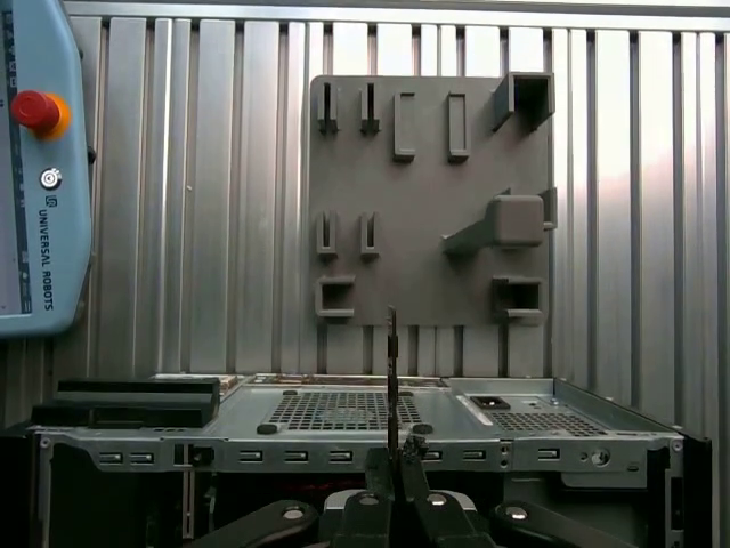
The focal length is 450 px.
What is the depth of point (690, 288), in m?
0.397
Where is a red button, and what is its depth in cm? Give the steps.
Position in the image: (34, 109)
Endpoints: (28, 127), (43, 93)
Span in the image = √((43 − 28)² + (127 − 93)²) = 37 px
Real span ≈ 2.7 cm
Distance = focal length × real span ÷ span in the image = 450 × 2.7 ÷ 37 = 32.8 cm
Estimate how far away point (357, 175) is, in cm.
39.0
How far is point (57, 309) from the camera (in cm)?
35.1
